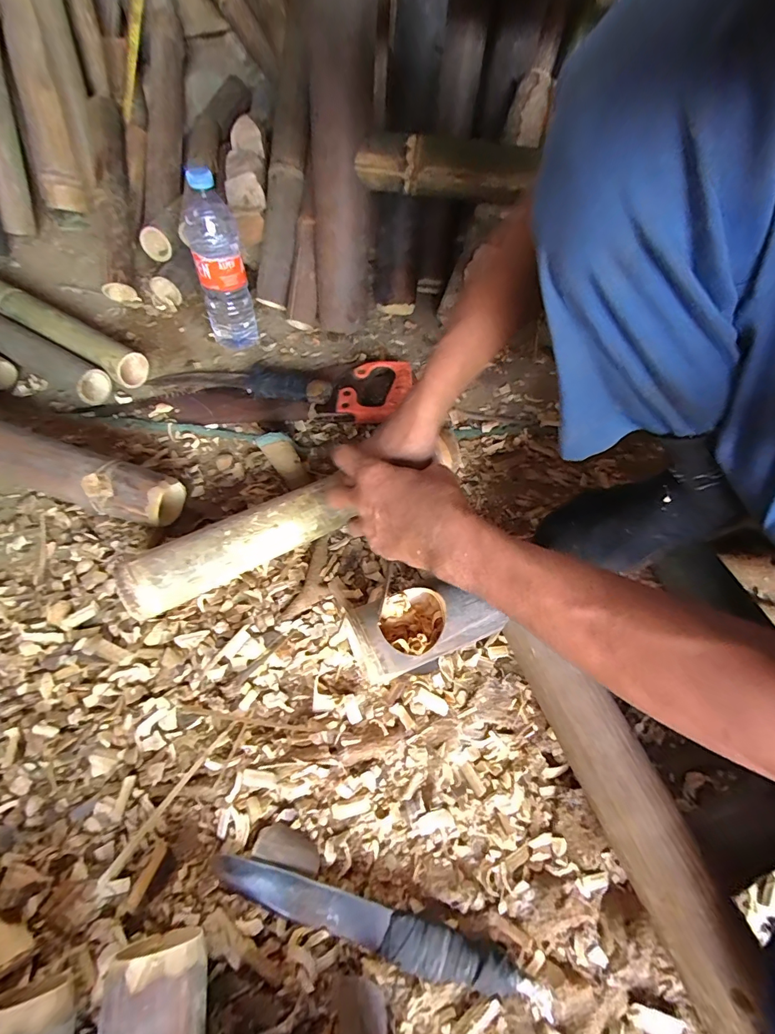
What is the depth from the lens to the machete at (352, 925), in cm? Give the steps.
Edges: (217, 876), (520, 983)
Physical size across the view ≈ 26.6 cm
Size in the image = √((520 - 217)² + (983 - 876)²) = 321 px
Focal length ≈ 440 px
Depth = focal length × physical size / size in the image = 440 × 26.6 / 321 = 36.5 cm
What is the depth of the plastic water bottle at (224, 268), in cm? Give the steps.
Edges: (187, 165), (247, 349)
Physical size across the view ≈ 29.0 cm
Size in the image = √((247 - 187)² + (349 - 165)²) = 194 px
Depth = focal length × physical size / size in the image = 440 × 29.0 / 194 = 65.8 cm
